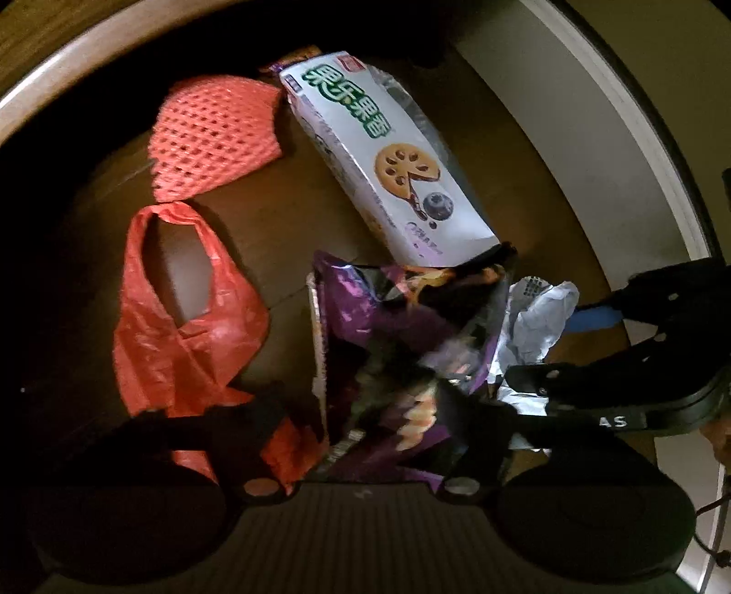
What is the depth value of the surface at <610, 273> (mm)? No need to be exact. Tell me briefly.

Depth: 225 mm.

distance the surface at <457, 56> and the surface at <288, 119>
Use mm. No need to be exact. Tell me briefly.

Straight line: 163 mm.

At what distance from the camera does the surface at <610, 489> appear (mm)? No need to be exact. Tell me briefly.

Roughly 48 mm from the viewpoint.

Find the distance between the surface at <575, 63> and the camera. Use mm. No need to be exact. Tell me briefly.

Close to 163 mm.

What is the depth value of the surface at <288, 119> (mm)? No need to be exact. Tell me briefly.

203 mm or so.

